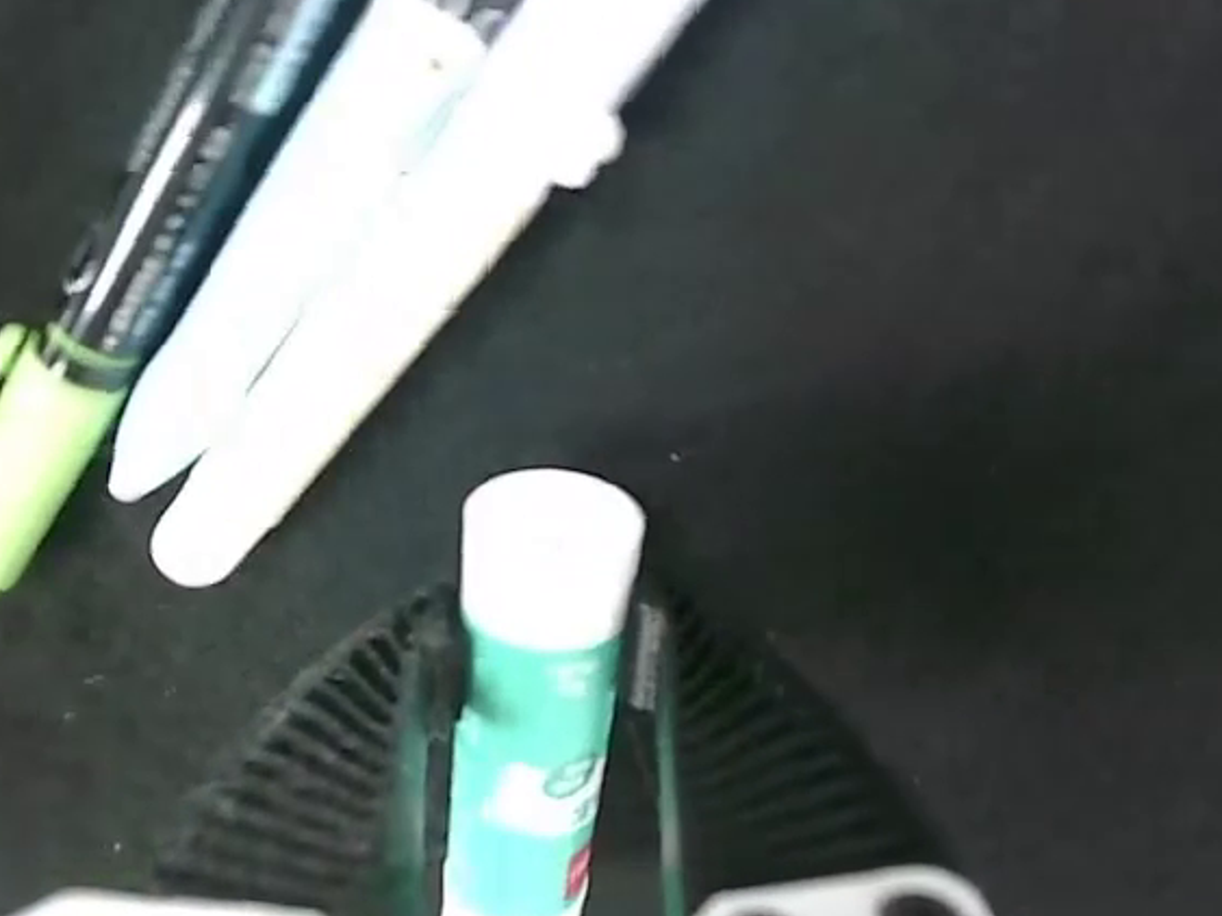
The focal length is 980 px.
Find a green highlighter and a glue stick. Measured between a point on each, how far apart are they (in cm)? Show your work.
Green highlighter: at (18, 443), depth ≈ 12.4 cm
Glue stick: at (539, 682), depth ≈ 12.1 cm
Gap across the image ≈ 7.1 cm
Depth gap = 12.4 − 12.1 = 0.3 cm
Distance = √(gap across the image² + depth gap²) = √(7.1² + 0.3²) = 7.1 cm
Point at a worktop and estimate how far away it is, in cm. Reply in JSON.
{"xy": [984, 398], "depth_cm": 12.1}
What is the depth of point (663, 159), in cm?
11.0
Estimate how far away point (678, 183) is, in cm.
11.1
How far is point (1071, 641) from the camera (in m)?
0.14
